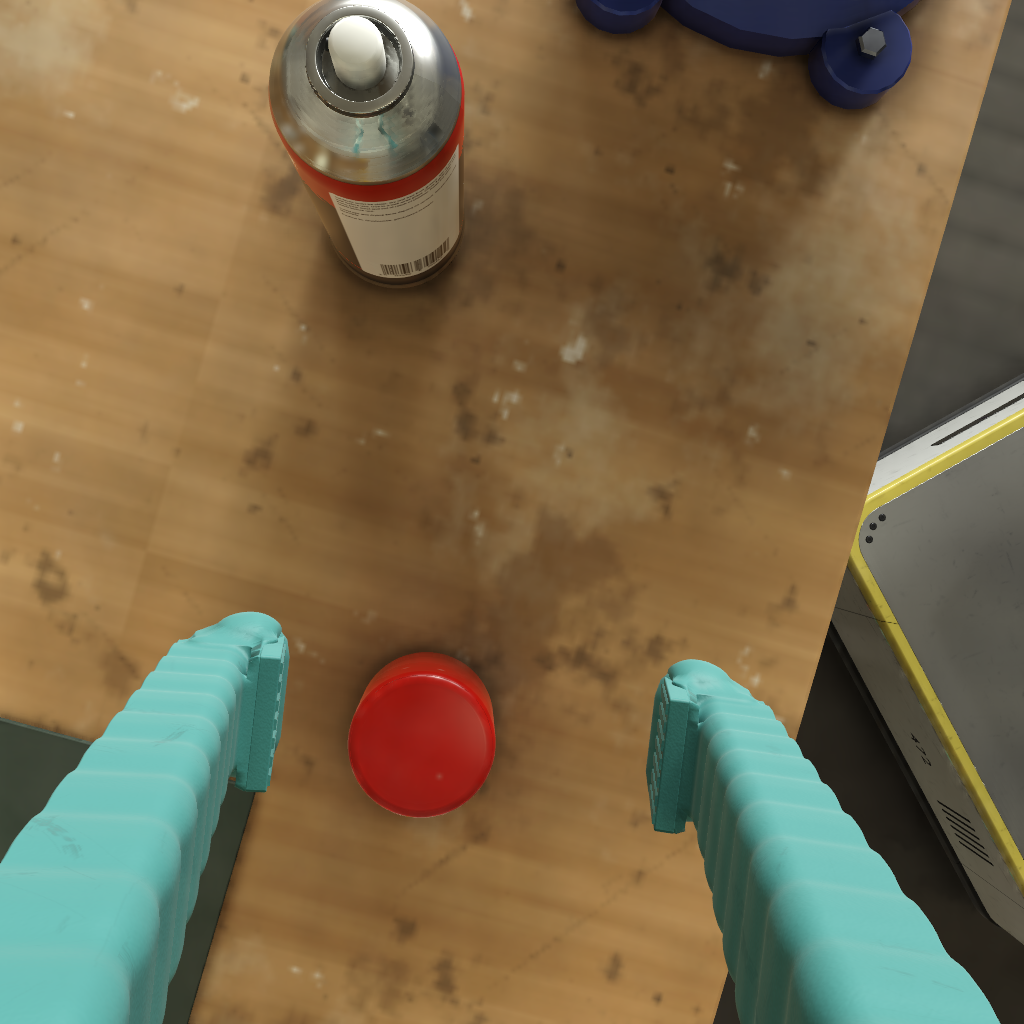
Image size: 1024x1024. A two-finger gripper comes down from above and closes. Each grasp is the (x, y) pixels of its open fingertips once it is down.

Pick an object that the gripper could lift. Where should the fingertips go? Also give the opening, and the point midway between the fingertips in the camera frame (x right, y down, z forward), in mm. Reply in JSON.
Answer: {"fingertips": [[333, 713], [515, 739]], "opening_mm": 85, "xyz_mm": [-40, 99, 438]}

